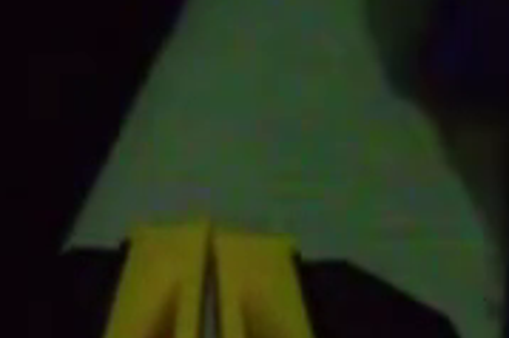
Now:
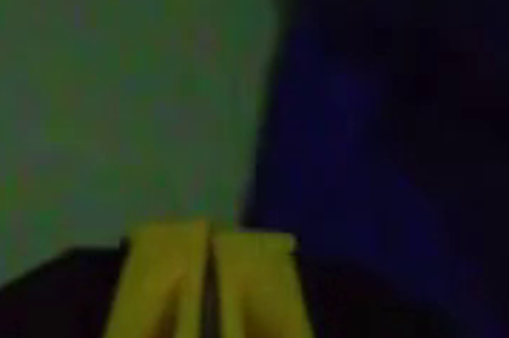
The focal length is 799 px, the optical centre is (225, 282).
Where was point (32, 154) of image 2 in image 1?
[384, 215]
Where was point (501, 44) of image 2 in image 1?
out of view
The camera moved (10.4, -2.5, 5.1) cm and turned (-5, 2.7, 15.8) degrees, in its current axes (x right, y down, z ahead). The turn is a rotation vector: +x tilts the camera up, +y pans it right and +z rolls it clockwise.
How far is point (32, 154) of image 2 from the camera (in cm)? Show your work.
Match in image 1: (384, 215)
Lens distortion: small
Corrected for the turn = (384, 215) rotated by (5, -2.7, -15.8) degrees = (314, 110)
Shift in x = 314 - 32 = 282 px
Pixels from centre = 314 - 225 = 89 px
Depth = (focal length * move right - pixels from centre * move ahead) / shift = (799 * 10.4 - 89 * 5.1) / 282 = (8309.6 - 453.9) / 282 = 7855.7 / 282 = 27.9 cm
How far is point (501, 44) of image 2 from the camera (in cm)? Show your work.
Match in image 1: out of view, so can't triangulate
Depth: about 36.9 cm
